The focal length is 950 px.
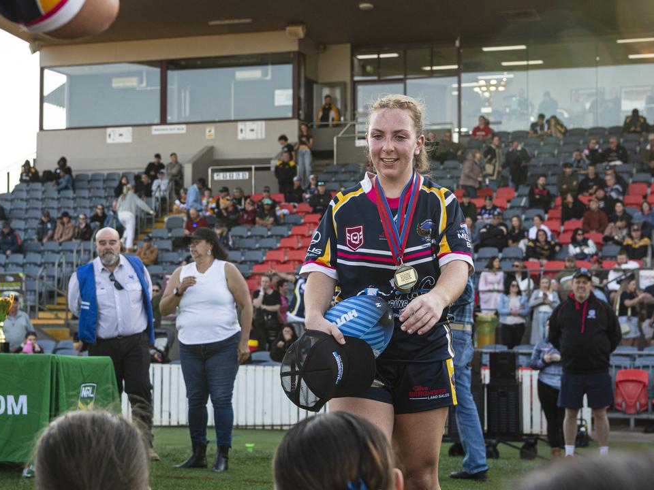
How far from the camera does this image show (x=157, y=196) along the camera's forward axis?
85.9ft

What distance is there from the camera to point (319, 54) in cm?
2985

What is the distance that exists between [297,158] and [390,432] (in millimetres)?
23056

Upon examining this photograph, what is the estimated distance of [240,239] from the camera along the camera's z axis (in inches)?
849

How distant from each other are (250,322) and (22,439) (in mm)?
2061

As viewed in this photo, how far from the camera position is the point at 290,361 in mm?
3505

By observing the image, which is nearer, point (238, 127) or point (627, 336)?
point (627, 336)

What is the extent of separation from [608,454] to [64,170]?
2777 centimetres

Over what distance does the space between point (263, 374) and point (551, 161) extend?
14066 millimetres

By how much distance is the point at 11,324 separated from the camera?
51.3 feet

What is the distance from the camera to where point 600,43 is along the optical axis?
28.0 m

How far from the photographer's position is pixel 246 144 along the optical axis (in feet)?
93.7

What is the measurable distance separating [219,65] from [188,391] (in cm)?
2214

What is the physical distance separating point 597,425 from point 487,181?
1462cm

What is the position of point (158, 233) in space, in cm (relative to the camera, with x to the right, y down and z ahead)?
(-408, -27, 2301)

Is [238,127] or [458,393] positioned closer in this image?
[458,393]

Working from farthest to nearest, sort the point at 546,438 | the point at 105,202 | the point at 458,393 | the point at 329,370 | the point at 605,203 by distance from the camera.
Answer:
the point at 105,202 → the point at 605,203 → the point at 546,438 → the point at 458,393 → the point at 329,370

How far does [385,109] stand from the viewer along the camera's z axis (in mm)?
3899

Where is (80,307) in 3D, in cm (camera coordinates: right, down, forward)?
(-206, 52, 794)

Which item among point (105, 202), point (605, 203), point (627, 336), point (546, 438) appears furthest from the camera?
point (105, 202)

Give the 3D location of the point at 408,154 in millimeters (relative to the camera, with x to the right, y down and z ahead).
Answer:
(333, -370, 3885)

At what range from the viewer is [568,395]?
30.1ft

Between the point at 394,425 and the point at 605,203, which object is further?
the point at 605,203
